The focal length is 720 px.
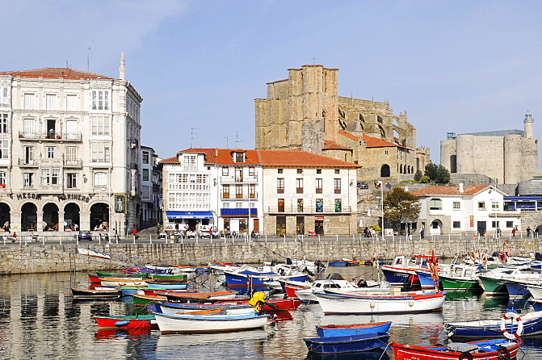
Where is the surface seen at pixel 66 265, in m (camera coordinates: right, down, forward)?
(-18.33, 7.76, 66.04)

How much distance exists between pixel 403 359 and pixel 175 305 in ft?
44.3

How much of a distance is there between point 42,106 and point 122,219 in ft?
47.9

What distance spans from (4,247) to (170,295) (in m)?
29.1

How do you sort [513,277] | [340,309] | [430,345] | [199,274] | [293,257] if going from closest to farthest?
1. [430,345]
2. [340,309]
3. [513,277]
4. [199,274]
5. [293,257]

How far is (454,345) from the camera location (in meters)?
28.9

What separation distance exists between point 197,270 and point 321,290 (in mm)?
21769

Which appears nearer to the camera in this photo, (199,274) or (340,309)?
(340,309)

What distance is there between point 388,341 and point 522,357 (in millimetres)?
5710

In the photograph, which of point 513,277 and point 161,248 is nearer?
point 513,277

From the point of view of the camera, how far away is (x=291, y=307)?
141ft

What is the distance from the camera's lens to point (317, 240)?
252ft

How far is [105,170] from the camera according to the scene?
3118 inches

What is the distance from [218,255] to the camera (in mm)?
72039

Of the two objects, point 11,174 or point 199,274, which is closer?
point 199,274

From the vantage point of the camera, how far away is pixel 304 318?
41100 millimetres

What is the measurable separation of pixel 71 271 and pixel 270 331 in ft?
113

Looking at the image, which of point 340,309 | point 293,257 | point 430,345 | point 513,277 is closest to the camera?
point 430,345

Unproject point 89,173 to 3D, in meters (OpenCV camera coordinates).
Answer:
(-19.36, -0.61, 78.64)

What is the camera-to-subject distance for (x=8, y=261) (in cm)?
6438

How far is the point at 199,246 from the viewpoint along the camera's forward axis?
71547 mm

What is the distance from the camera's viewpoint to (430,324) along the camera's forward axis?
37844mm

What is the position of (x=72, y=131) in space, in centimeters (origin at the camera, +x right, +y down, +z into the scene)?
(-2113, -509, 7877)
